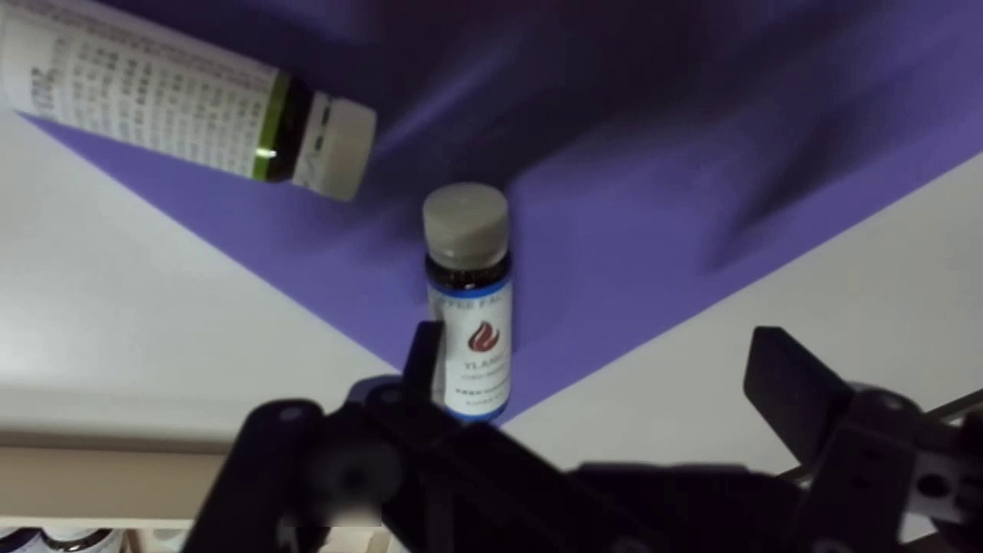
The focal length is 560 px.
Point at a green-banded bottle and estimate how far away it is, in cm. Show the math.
Pixel: (154, 92)
Edges: (162, 153), (195, 39)
Size in pixels = sqrt((195 - 162)^2 + (153 - 39)^2) = 119 px
Physical size: about 2.5 cm
Distance from the camera = focal length * physical size / size in pixels = 560 * 2.5 / 119 = 11.8 cm
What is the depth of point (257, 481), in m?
0.089
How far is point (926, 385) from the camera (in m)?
0.262
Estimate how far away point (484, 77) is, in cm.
13.9
